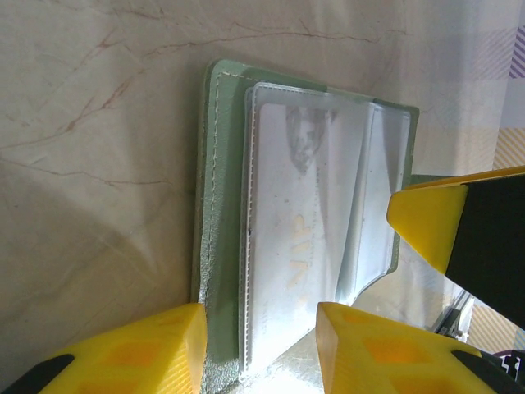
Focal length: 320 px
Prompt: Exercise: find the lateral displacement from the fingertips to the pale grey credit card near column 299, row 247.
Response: Right: 1.4 cm

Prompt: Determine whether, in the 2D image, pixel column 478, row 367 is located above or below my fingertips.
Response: Below

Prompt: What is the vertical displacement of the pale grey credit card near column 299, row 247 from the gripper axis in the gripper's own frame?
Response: Up: 0.6 cm

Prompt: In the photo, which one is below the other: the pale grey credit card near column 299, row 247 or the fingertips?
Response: The fingertips

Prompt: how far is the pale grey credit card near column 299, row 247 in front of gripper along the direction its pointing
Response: About 2.8 cm

